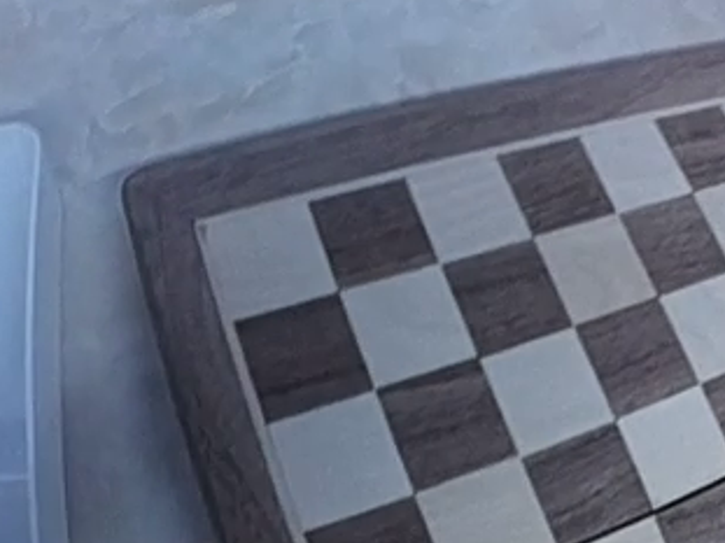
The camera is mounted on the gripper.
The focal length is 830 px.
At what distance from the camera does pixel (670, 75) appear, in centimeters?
27.7 centimeters

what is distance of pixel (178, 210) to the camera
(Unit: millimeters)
236 millimeters

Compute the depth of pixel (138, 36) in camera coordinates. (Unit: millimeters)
292 millimeters

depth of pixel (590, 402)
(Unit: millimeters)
225 millimeters

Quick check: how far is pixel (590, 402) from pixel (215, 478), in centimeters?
10.5 centimeters

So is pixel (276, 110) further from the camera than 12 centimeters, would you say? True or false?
true

